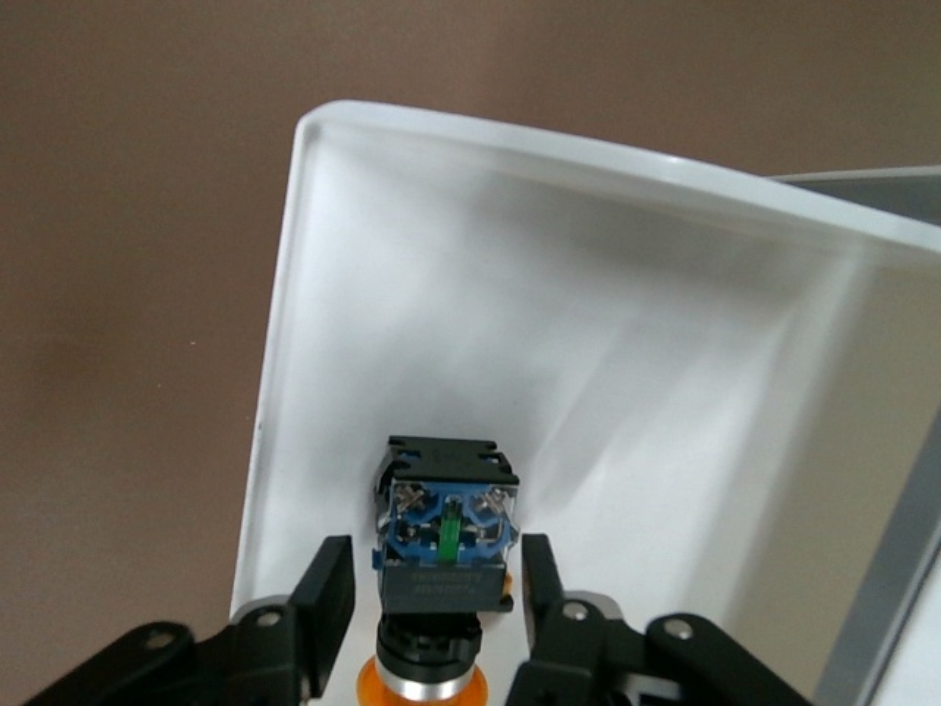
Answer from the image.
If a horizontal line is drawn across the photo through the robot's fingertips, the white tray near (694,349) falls above it.
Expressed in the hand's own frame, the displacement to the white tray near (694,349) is 7.7 cm right, 6.1 cm up and 1.2 cm forward.
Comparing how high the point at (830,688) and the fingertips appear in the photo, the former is lower.
